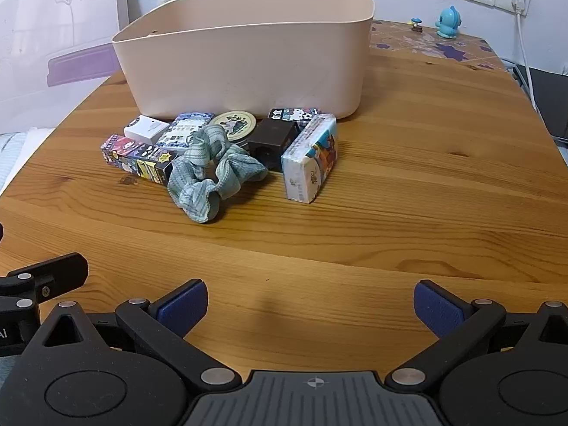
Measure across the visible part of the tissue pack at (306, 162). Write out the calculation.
True span ~ 8.0 cm
Edges: (287, 197), (334, 116)
Span in the image = sqrt((334 - 287)**2 + (197 - 116)**2) = 94 px
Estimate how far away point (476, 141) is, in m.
0.329
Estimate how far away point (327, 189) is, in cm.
28.1
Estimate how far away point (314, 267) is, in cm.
23.0
